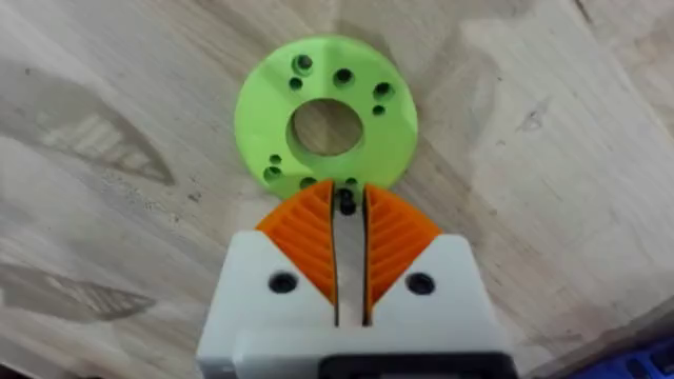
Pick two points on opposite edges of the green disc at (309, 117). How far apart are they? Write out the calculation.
Real size ≈ 8.7 cm
Edge pixels: (235, 117), (416, 117)
Size in the image = 416 - 235 = 181 px
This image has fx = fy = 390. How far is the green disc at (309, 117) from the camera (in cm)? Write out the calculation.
Distance from the camera = focal length * real size / size in the image = 390 * 8.7 / 181 = 18.7 cm
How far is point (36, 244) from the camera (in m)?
0.245
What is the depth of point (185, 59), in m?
0.187
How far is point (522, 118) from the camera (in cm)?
19.9
